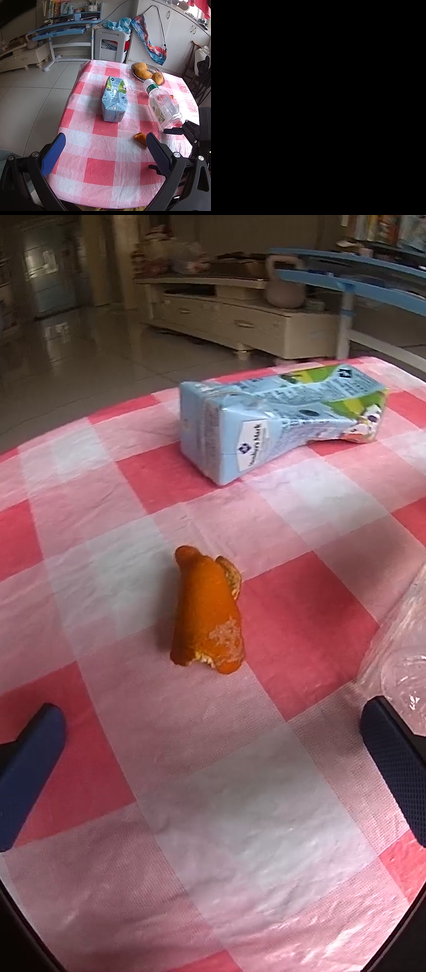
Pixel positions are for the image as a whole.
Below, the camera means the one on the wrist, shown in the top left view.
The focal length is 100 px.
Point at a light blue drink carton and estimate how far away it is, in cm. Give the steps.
Pixel: (114, 99)
Opposite edges: (101, 98), (127, 100)
Span in pixels = √((127 − 101)² + (100 − 98)²) = 26 px
Actual span ≈ 6.1 cm
Depth = focal length × actual span / span in pixels = 100 × 6.1 / 26 = 23.5 cm
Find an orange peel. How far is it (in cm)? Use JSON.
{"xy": [140, 138], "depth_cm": 19.8}
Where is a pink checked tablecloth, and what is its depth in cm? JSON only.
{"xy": [103, 163], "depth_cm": 17.2}
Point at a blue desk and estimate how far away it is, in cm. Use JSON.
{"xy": [66, 30], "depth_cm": 62.8}
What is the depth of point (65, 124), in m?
0.21
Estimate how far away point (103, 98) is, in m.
0.23
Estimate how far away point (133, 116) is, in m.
0.25
